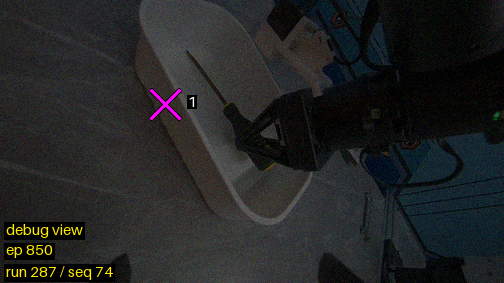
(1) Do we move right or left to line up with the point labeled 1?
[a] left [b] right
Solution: [a]
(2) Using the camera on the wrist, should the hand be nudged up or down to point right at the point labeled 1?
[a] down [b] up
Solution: [b]
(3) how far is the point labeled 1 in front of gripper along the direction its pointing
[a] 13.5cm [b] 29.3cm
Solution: [a]
